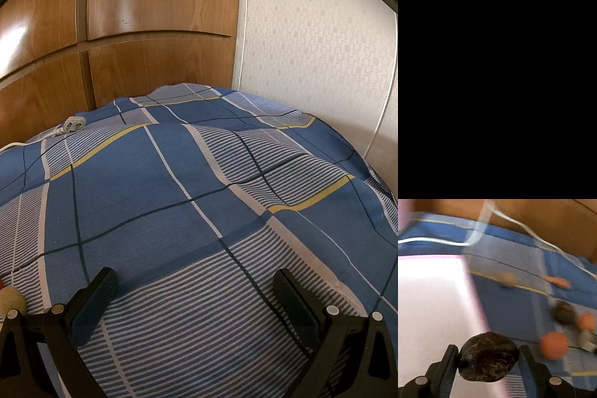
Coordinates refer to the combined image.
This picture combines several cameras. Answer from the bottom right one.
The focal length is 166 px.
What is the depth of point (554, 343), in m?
0.19
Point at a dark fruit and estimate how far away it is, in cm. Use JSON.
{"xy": [489, 360], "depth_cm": 9.7}
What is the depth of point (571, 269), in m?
0.37
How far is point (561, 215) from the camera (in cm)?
38.5
